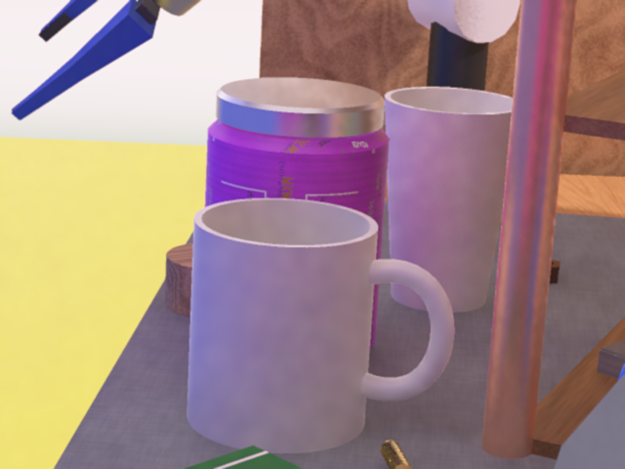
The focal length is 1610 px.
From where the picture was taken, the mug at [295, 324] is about 26 inches away.
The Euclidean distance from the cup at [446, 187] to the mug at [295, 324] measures 8 inches.
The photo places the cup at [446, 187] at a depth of 33 inches.
